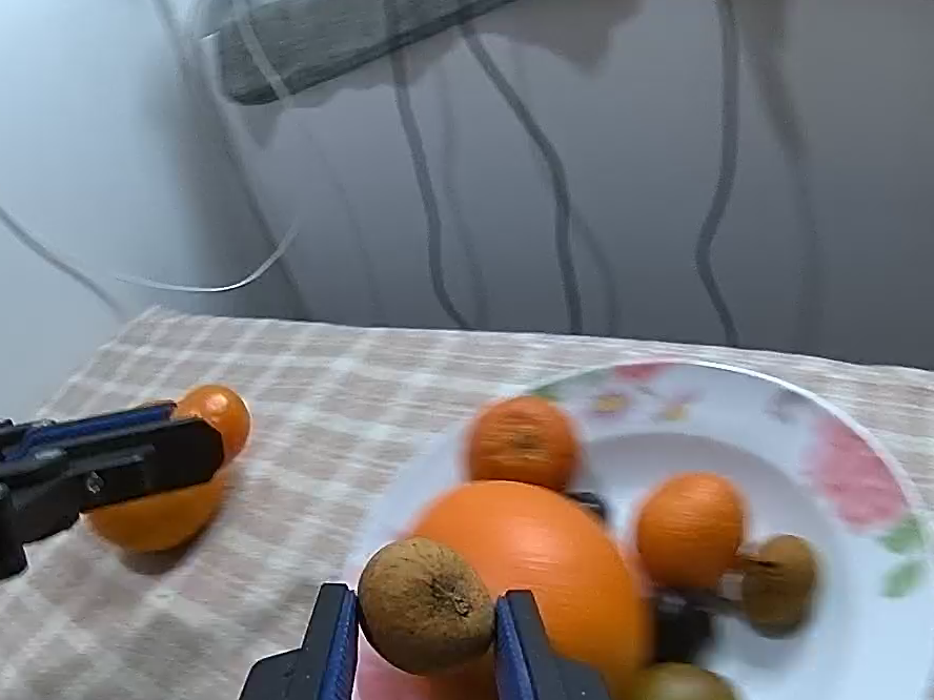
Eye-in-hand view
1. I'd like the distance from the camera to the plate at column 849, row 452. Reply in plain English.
Somewhere near 17.4 cm.
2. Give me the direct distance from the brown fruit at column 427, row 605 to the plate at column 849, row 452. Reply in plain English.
Looks like 15.1 cm.
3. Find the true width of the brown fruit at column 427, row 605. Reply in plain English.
Approximately 2.8 cm.
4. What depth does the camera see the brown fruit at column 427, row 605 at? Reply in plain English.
I'd estimate 11.3 cm.
